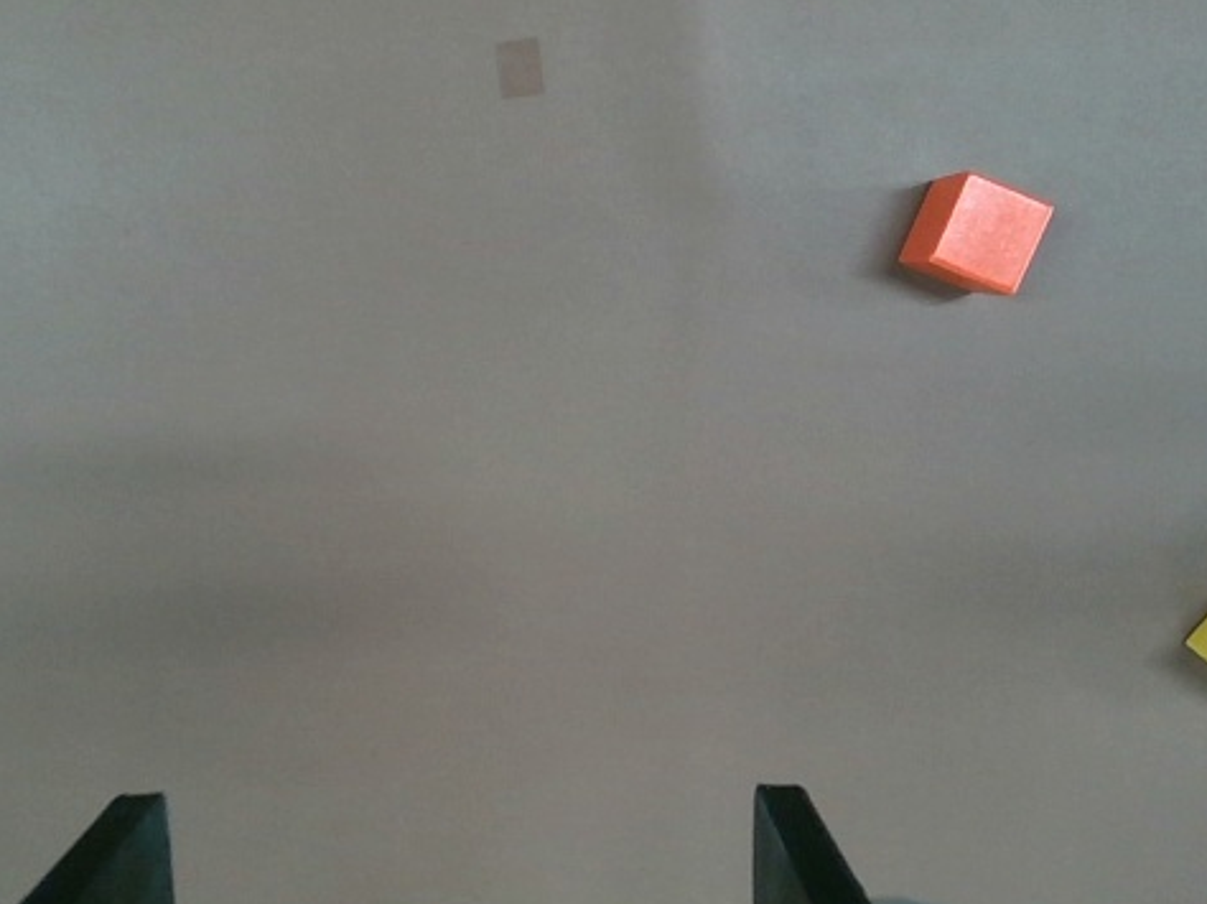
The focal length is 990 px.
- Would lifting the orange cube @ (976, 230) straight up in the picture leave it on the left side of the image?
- No
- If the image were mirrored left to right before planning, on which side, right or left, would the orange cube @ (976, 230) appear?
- Left
